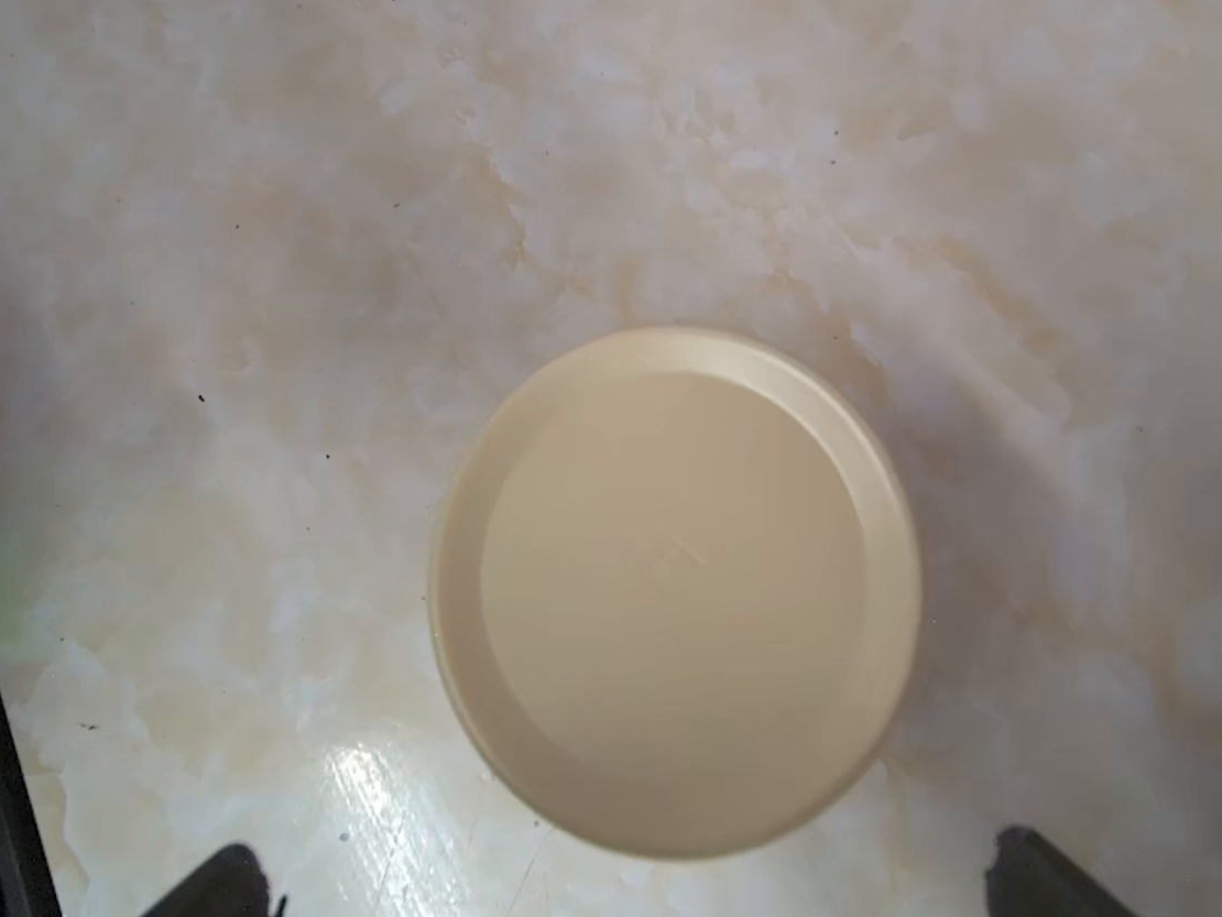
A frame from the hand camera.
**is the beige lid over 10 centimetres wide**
no

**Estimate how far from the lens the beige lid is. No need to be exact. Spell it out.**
twelve centimetres

